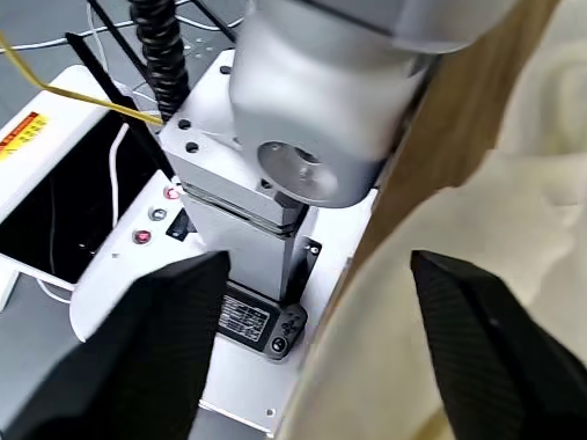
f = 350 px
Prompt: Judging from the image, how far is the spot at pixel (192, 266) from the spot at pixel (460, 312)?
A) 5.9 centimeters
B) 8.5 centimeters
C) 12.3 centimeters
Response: A

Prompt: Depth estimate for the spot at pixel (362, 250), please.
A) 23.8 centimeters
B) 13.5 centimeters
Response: B

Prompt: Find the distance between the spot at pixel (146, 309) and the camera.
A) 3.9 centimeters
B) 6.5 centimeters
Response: B

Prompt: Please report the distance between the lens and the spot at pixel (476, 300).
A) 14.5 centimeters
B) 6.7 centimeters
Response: B

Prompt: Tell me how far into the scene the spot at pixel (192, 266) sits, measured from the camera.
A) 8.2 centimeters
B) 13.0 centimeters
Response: A

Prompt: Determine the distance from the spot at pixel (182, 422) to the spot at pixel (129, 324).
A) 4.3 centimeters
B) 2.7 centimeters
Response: B

